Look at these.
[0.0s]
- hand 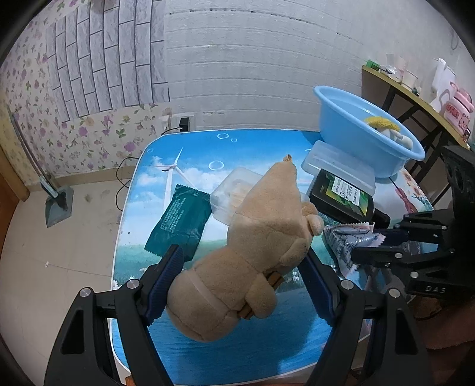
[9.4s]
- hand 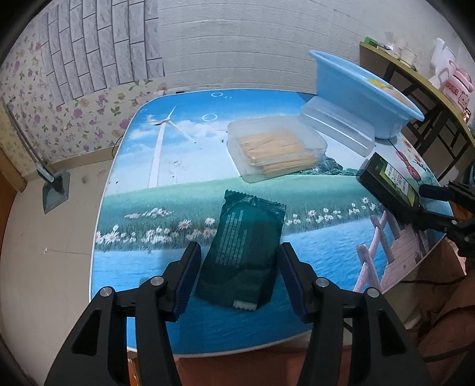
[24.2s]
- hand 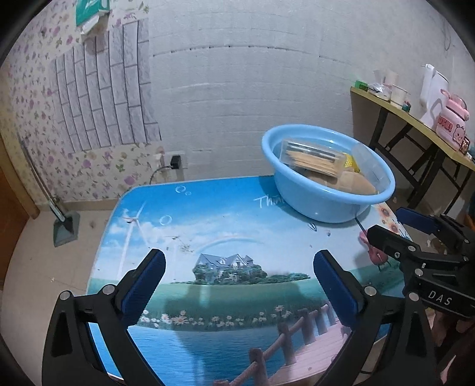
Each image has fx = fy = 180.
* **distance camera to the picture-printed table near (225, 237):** 260 mm.
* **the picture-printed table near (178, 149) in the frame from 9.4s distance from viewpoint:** 187 mm.
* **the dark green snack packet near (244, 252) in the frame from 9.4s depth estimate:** 116 mm.
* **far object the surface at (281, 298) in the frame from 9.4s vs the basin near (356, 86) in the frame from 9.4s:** The basin near (356, 86) in the frame from 9.4s.
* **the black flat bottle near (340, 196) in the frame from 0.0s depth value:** 193 mm.
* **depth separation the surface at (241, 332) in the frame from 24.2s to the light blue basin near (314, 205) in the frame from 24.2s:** 80 mm.
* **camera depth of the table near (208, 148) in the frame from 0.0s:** 273 mm.
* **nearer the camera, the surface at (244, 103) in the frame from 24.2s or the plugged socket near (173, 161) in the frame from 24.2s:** The surface at (244, 103) in the frame from 24.2s.
